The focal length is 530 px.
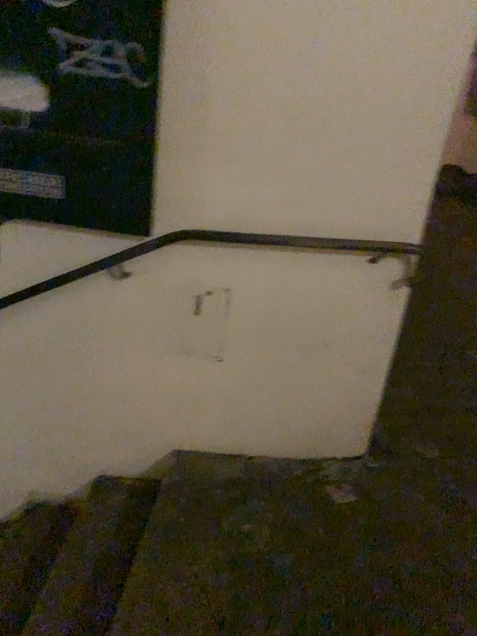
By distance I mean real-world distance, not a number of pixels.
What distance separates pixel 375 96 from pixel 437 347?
186 cm

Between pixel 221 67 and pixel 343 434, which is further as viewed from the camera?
pixel 343 434

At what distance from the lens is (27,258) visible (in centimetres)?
177

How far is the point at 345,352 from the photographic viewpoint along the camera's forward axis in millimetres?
1855

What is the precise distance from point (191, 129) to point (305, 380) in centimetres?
94

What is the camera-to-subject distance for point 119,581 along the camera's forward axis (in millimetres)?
1656

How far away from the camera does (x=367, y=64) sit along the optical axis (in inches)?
57.5

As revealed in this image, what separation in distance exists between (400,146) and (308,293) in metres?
0.53

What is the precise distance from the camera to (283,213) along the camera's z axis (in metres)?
1.67

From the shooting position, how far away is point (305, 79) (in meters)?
1.49

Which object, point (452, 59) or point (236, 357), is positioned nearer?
point (452, 59)

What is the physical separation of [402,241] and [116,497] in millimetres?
1386

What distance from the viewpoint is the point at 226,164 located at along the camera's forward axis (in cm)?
161

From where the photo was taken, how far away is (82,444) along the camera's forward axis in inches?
82.5

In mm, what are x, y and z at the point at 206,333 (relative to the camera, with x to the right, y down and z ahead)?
(-110, 77, 1848)

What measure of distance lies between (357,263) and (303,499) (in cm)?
84

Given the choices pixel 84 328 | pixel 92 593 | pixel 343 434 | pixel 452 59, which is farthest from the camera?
pixel 343 434

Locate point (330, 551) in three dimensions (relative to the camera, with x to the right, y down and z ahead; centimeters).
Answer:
(29, 75, 164)

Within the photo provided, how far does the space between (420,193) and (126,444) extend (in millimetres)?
1413

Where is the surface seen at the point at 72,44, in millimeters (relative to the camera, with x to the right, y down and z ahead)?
(-453, -729, 1440)

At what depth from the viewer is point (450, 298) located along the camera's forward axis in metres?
3.81

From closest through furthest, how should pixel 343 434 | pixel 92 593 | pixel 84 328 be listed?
pixel 92 593 → pixel 84 328 → pixel 343 434

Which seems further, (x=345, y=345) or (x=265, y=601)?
(x=345, y=345)
